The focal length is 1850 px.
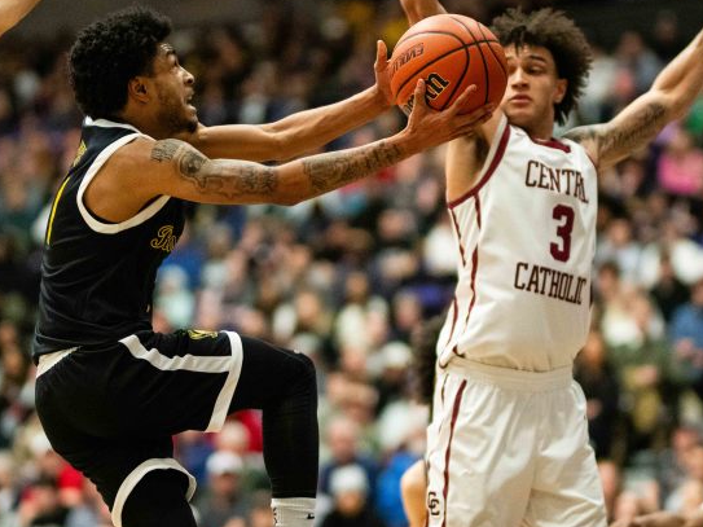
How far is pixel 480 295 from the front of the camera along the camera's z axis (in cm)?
637

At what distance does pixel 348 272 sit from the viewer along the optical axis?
59.0 feet

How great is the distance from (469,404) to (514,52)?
135cm

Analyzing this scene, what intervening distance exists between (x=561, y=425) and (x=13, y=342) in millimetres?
12561

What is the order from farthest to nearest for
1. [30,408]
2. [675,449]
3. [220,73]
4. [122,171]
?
[220,73], [30,408], [675,449], [122,171]

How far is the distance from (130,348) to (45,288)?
451 mm

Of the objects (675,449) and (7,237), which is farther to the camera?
(7,237)

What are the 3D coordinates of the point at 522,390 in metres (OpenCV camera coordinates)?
(0.58, 0.43, 6.30)

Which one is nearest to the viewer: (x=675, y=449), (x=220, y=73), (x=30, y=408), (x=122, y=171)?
(x=122, y=171)

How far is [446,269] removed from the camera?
17468 mm

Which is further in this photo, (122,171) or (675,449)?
(675,449)

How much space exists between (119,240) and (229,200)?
1.44ft

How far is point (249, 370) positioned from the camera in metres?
5.84

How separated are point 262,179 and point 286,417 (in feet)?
2.54

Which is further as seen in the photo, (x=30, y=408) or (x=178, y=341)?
(x=30, y=408)

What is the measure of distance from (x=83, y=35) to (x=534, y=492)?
7.03 feet

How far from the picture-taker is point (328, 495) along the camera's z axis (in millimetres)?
14890

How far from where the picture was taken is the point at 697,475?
13357 mm

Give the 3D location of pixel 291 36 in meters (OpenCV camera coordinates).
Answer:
(-0.74, -2.82, 23.26)

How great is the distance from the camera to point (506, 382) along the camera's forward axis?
20.7 feet

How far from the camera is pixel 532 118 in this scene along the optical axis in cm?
671

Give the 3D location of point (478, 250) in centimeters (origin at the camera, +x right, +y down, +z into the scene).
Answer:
(44, -4, 641)

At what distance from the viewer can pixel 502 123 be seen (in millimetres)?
6508
